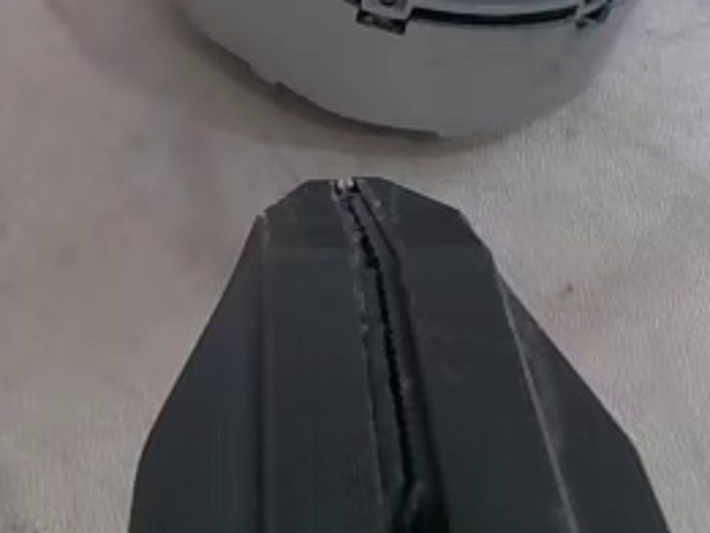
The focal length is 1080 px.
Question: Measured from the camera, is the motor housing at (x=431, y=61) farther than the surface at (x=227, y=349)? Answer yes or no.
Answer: yes

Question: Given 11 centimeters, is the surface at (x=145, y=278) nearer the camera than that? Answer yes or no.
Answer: no

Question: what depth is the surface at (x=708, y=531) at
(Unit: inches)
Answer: It's roughly 5.5 inches from the lens.

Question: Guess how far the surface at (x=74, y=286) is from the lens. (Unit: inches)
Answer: Depth: 5.7 inches.

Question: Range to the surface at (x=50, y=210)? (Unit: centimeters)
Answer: 15.1 centimeters, roughly.

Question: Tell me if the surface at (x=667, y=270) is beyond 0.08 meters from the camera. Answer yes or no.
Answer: yes

